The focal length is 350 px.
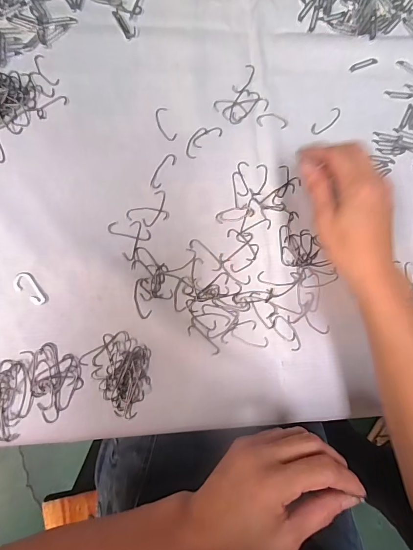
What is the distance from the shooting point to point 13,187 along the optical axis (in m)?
0.348

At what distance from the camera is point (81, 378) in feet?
1.112

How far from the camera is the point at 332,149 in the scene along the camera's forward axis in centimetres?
30.0

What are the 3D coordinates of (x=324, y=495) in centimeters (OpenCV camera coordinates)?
(8.2, 15.4, 24.3)

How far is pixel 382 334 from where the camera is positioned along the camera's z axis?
27.7 cm

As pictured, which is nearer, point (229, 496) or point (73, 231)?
point (229, 496)

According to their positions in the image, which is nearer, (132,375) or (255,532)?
(255,532)

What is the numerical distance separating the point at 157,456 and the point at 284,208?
31.7 cm

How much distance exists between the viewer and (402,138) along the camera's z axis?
39.0cm

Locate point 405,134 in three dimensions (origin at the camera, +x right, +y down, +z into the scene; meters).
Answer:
(0.224, -0.159, 0.391)

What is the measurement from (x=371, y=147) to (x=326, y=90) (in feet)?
0.264

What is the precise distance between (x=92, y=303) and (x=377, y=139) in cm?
35.5

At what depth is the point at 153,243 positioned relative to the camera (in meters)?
0.357

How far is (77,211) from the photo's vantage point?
1.152 feet

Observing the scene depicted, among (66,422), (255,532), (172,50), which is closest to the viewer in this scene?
(255,532)

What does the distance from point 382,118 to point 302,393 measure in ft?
1.029

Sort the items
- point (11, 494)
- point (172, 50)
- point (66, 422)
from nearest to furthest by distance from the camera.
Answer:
point (66, 422), point (172, 50), point (11, 494)

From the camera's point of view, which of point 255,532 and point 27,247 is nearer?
point 255,532

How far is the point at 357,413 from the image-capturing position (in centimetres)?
35.4

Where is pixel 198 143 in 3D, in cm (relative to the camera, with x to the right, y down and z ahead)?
(-0.9, -14.0, 37.0)

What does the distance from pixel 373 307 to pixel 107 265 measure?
9.68 inches

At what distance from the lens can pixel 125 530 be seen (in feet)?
0.818

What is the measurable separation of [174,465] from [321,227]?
1.013 feet
